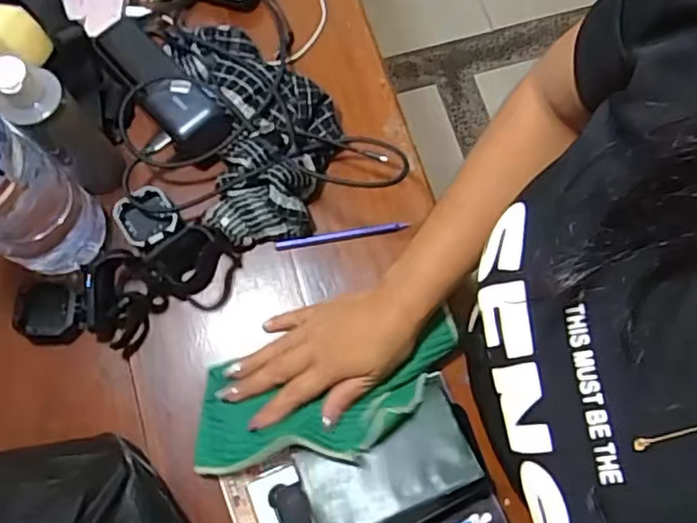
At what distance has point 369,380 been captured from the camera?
54.9 cm

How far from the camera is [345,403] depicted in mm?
556

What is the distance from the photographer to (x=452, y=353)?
573 mm

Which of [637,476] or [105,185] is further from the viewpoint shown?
[105,185]

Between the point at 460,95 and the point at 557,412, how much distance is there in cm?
144.8

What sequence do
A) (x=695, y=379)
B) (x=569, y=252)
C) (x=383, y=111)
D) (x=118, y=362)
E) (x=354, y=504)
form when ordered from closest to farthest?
(x=695, y=379), (x=569, y=252), (x=354, y=504), (x=118, y=362), (x=383, y=111)

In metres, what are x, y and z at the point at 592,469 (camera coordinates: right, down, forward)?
(0.104, 0.089, 0.267)

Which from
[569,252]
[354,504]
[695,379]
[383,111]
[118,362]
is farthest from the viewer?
[383,111]

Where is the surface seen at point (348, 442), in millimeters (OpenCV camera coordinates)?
(0, 149, 530)

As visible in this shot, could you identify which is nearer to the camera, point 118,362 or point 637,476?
point 637,476

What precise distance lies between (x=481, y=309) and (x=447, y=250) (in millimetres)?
189

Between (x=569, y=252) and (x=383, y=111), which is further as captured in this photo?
(x=383, y=111)

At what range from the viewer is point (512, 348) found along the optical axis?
30.2 centimetres

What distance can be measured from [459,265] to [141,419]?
0.31 metres

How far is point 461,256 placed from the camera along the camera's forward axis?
50.8 centimetres

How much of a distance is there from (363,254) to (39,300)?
0.974ft

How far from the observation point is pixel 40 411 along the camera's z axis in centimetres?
58.1

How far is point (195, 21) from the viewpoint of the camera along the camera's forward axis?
2.367 feet

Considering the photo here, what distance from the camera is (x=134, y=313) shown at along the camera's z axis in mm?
605

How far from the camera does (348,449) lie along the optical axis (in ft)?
1.72

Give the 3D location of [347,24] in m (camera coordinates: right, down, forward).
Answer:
(-0.001, -0.253, 0.688)

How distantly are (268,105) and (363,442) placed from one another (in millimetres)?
327

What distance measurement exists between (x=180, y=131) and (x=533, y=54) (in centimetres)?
131.1
